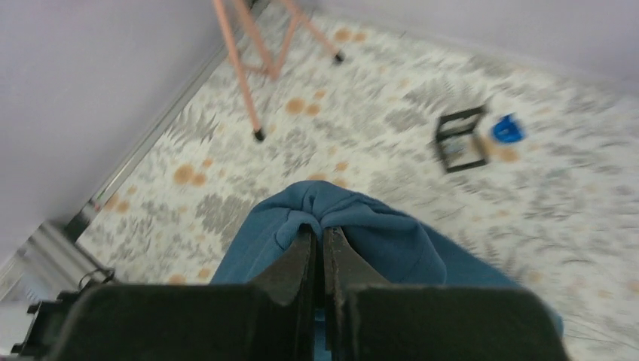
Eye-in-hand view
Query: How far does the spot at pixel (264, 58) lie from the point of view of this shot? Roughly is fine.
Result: 63cm
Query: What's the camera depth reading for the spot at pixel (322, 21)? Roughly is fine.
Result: 74cm
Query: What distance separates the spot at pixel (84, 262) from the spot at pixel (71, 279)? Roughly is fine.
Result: 3cm
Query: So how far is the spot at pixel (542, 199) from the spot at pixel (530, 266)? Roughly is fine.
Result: 11cm
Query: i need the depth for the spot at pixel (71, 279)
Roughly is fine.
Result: 61cm
